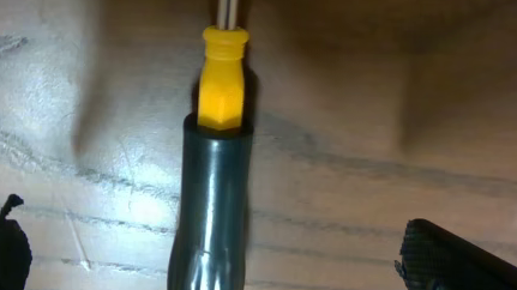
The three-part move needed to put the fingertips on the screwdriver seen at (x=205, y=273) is 1 millimetre left, 18 millimetres down and 10 millimetres forward.
